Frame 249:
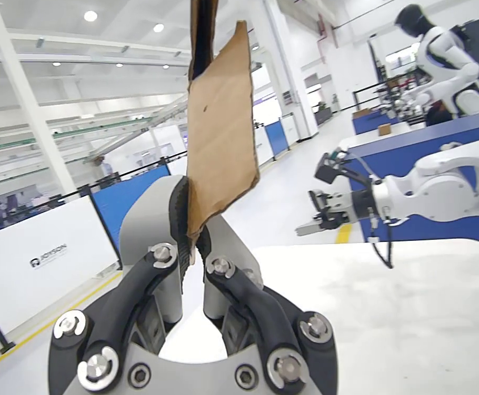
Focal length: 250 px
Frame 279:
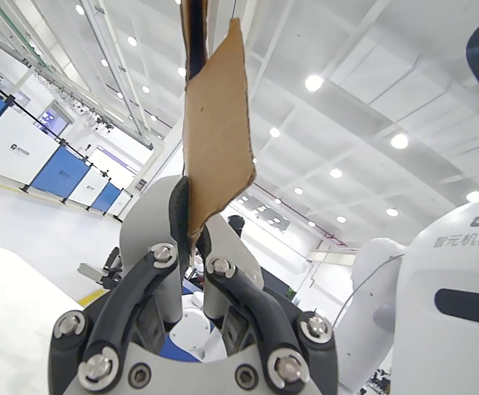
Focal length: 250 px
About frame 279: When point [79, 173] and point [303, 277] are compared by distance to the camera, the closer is point [79, 173].
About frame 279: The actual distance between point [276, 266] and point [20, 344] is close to six hundred seventy-six centimetres.
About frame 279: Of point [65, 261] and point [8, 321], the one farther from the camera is point [65, 261].
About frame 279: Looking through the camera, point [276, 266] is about six hundred eighty-one centimetres away.
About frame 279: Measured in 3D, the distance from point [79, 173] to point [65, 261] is two hundred eighty-two centimetres.
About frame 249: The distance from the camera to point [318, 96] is seven hundred thirty-one centimetres.
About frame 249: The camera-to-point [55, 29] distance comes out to three hundred thirty-eight centimetres.
